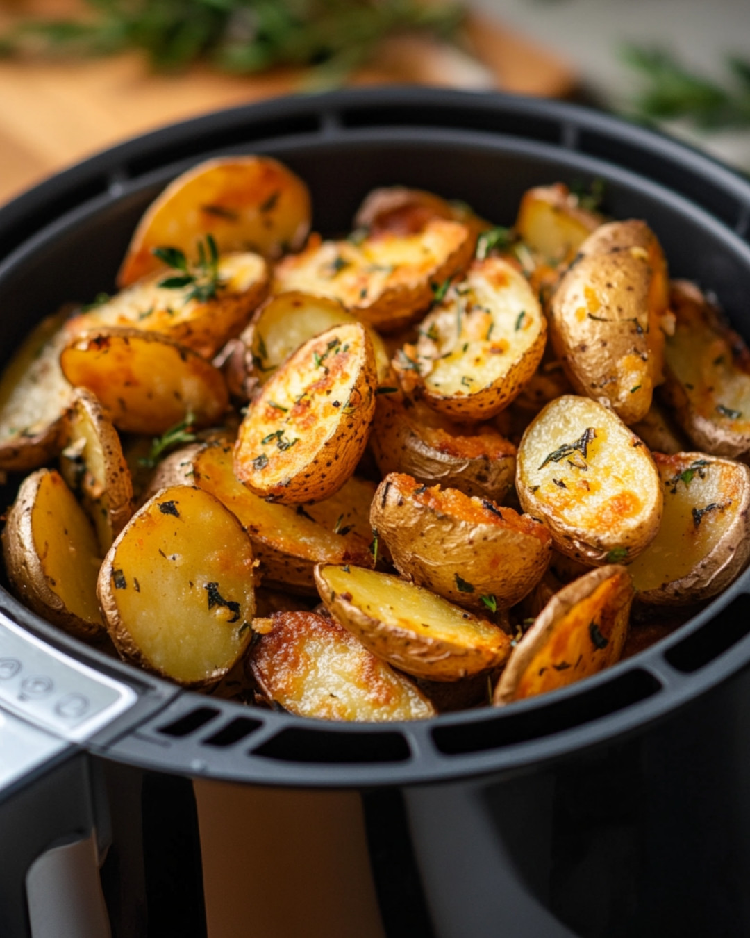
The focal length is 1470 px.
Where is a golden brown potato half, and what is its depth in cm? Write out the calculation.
Position in the image: (613, 318)
Endpoints: (617, 222), (617, 414)
Span in pixels = 414 − 222 = 192 px
Physical span ≈ 5.3 cm
Distance from the camera = focal length × physical span ÷ span in pixels = 1470 × 5.3 ÷ 192 = 40.6 cm
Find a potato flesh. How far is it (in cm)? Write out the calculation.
Position in the image: (180, 587)
Endpoints: (178, 486), (182, 683)
Span in pixels = √((182 − 178)² + (683 − 486)²) = 197 px
Physical span ≈ 5.1 cm
Distance from the camera = focal length × physical span ÷ span in pixels = 1470 × 5.1 ÷ 197 = 38.1 cm
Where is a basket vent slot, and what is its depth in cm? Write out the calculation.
Position in the image: (546, 717)
Endpoints: (437, 747), (658, 683)
Span in pixels = √((658 − 437)² + (747 − 683)²) = 230 px
Physical span ≈ 5.3 cm
Distance from the camera = focal length × physical span ÷ span in pixels = 1470 × 5.3 ÷ 230 = 33.9 cm
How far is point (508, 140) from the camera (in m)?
0.509
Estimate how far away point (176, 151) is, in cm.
51.7
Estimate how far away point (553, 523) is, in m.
0.377
